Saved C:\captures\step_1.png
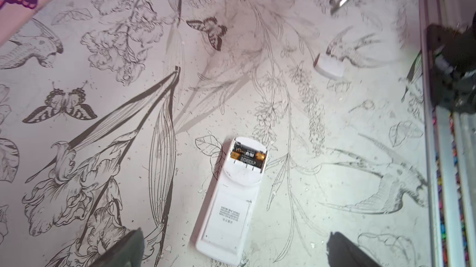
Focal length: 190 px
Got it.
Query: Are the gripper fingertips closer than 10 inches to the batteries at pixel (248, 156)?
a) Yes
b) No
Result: a)
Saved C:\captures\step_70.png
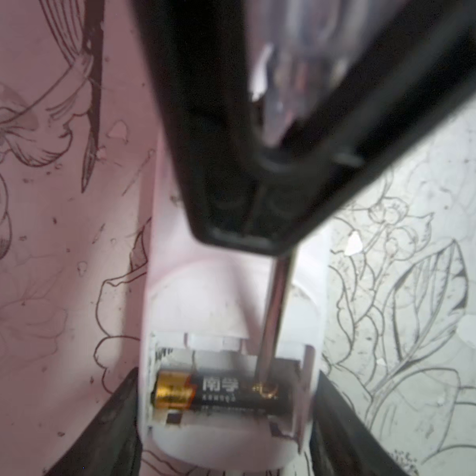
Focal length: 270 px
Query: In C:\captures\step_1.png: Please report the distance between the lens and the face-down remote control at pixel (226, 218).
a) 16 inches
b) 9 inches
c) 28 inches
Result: b)
